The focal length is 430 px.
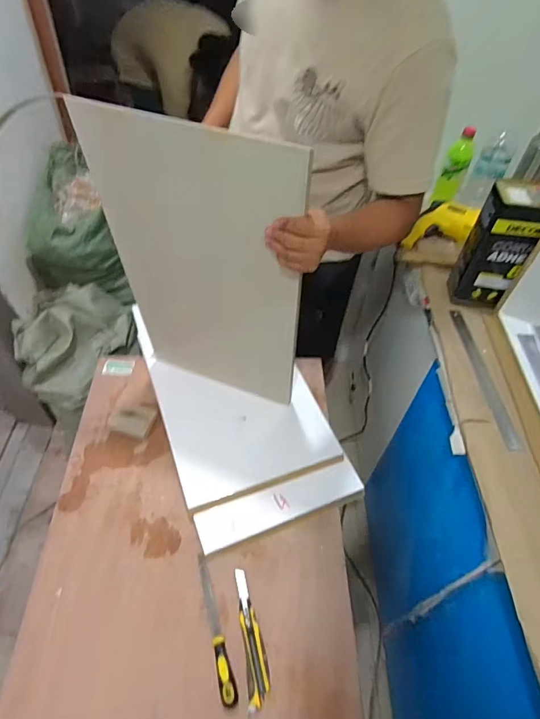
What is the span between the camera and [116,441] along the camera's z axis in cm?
102.0

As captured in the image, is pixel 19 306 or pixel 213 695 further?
pixel 19 306

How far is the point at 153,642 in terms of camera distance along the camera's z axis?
784 mm

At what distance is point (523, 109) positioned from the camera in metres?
1.093

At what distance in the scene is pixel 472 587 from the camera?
76.9 centimetres

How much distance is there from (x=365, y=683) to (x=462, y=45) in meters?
1.735

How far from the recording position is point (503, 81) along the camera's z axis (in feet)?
3.653

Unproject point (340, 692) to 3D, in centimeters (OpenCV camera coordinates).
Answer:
(12.1, 57.6, 75.0)

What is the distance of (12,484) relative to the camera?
140.9 cm

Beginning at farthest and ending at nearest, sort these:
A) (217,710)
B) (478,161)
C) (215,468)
(478,161), (215,468), (217,710)

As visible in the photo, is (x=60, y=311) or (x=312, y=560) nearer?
(x=312, y=560)

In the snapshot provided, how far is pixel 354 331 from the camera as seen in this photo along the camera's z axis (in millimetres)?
1647

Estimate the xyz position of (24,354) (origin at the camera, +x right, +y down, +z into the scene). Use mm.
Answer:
(-694, -15, 1225)

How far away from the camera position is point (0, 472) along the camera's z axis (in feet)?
4.658

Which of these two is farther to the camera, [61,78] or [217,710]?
[61,78]

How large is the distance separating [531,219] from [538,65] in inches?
22.38

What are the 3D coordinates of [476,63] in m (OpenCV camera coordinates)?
(0.543, -0.778, 1.141)

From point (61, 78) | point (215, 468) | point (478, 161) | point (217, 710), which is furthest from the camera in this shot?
point (61, 78)

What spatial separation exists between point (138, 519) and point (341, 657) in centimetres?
47.1

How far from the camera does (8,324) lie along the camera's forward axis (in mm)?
1244

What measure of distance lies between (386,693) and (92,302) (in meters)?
1.381

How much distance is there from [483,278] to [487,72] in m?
0.638

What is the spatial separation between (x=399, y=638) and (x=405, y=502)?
34.9 centimetres
